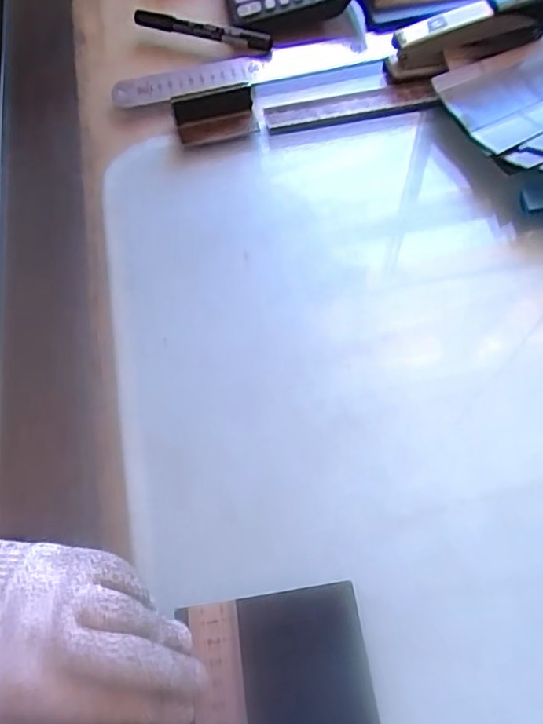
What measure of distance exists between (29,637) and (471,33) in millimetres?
597

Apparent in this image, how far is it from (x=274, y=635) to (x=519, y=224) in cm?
36.8

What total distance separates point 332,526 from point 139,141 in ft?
1.256

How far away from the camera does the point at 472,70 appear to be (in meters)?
0.526

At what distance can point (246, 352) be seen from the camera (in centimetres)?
42.4

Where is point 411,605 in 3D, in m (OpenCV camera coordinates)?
(0.081, 0.142, 0.337)

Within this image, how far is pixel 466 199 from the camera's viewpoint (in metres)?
0.498

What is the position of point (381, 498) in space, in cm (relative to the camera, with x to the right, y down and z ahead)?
(7.0, 8.7, 37.0)

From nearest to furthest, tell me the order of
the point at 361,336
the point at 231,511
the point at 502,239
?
the point at 231,511, the point at 361,336, the point at 502,239

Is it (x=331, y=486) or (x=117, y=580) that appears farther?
(x=331, y=486)

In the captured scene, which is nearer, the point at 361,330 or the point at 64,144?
the point at 361,330

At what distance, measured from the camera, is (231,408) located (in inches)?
16.01

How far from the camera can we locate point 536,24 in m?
0.545

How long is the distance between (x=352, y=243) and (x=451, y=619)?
0.936 ft

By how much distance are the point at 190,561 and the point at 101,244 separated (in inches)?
10.01

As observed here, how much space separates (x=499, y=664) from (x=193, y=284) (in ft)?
1.071

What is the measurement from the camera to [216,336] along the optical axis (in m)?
0.435

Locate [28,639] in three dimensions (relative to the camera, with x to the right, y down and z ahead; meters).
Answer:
(-0.119, 0.136, 0.281)

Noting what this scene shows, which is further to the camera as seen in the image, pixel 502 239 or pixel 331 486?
pixel 502 239

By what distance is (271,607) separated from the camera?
33.0 centimetres

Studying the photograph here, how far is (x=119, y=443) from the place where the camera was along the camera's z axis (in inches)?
15.59

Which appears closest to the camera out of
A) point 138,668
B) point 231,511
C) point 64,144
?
point 138,668

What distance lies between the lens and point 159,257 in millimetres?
470
